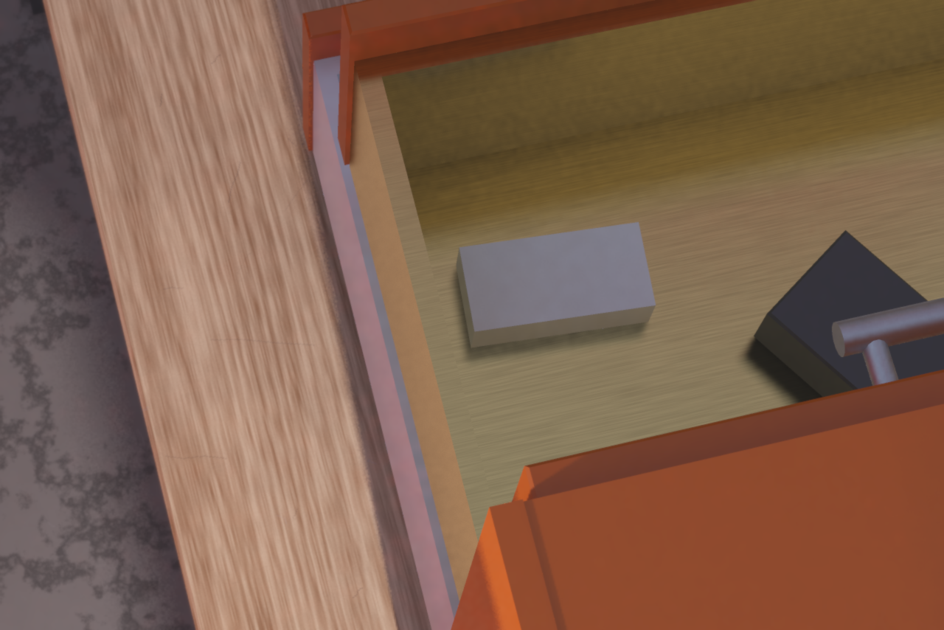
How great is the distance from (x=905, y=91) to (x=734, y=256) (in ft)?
0.335

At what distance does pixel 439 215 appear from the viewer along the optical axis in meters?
0.920

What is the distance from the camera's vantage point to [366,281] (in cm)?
95.8

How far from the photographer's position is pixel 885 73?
952 millimetres

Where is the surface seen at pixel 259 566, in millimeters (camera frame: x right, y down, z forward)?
(-92, 109, 1020)

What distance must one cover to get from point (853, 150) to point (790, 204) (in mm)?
36

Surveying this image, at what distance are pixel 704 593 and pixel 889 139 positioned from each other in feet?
1.241

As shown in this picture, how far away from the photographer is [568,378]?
0.903 meters

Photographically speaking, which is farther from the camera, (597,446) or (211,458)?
(211,458)

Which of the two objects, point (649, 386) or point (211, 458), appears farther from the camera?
point (211, 458)

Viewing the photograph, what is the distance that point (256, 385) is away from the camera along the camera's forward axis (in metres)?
1.045

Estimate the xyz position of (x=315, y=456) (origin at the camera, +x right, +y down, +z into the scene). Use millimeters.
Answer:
(-69, 62, 1037)

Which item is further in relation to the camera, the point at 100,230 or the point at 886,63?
the point at 100,230

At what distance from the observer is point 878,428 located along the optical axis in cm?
62.7

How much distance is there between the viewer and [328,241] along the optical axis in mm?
1069

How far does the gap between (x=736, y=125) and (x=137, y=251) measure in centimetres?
28.7

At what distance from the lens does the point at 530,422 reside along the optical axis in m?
0.897

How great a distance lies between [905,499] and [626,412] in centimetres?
28.5

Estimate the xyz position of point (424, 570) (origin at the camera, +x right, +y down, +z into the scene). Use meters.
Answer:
(-0.020, 0.107, 0.983)

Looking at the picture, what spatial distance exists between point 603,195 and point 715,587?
338 mm

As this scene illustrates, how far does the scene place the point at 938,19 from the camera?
0.914 meters
